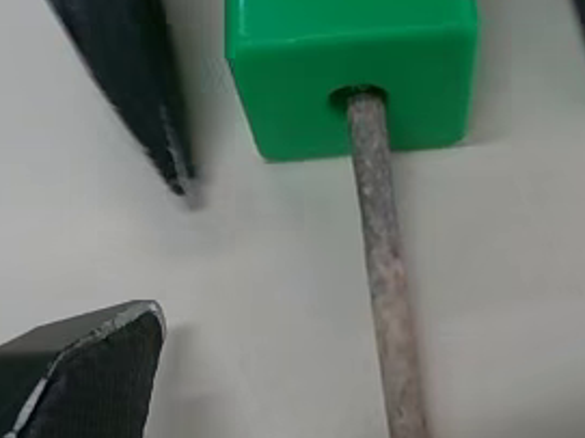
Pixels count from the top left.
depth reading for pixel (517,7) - 12.6 centimeters
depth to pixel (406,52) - 9.8 centimeters
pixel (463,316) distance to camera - 10.9 centimeters
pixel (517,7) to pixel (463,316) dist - 4.9 centimeters
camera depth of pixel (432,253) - 11.3 centimeters
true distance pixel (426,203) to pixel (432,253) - 0.7 centimeters
